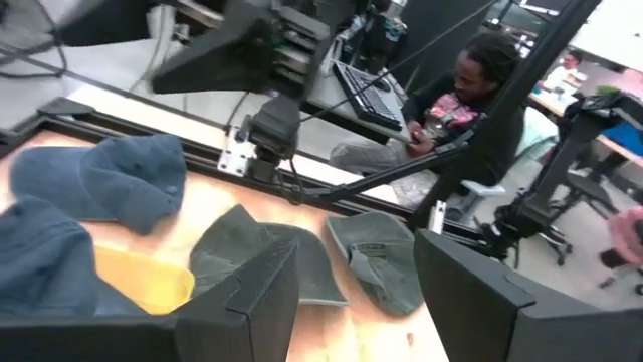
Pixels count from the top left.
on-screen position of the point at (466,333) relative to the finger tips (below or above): Below.
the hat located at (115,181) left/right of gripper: Left.
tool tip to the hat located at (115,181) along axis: 31.4 centimeters.
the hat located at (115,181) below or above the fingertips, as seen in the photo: Above.
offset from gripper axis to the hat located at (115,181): Left by 29.4 centimeters, down by 9.0 centimeters.
